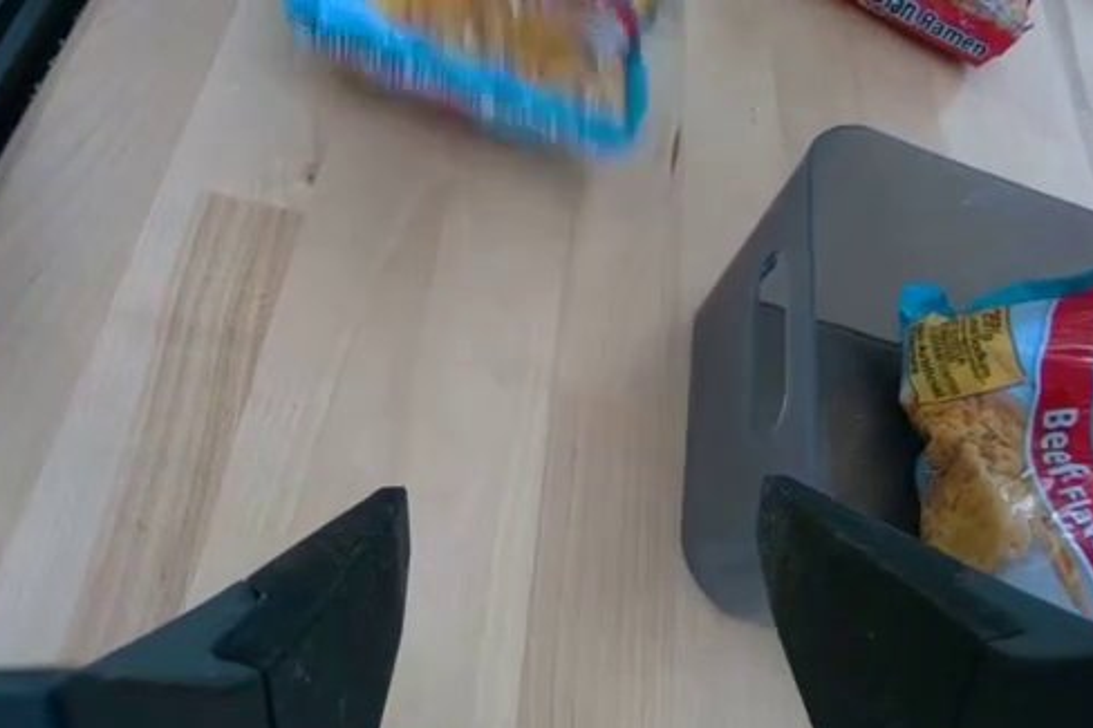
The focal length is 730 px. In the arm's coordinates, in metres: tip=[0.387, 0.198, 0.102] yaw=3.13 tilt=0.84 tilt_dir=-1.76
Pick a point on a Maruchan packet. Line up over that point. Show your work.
Maruchan packet: at (556, 97)
Going straight down, the gripper lands at: (464, 643)
Offset right in the image ≈ 0.021 m
Offset up in the image ≈ 0.183 m
Image right, in the arm's axes = (cos(yaw), sin(yaw)) = (cos(3.13), sin(3.13)) = (-1.000, 0.012)
Image up, in the arm's axes = (-sin(yaw), cos(yaw)) = (-0.012, -1.000)
Move = offset right × image right + offset up × image up = 0.021 × (-1.000, 0.012) + 0.183 × (-0.012, -1.000) = (-0.023, -0.183) m
New position = tip + move = (0.387, 0.198) + (-0.023, -0.183) = (0.364, 0.015) m
Length of the move = √((-0.023)² + (-0.183)²) = 0.184 m
Lined up before moving (within 0.02 m)? 0.184 ≥ 0.02, so no
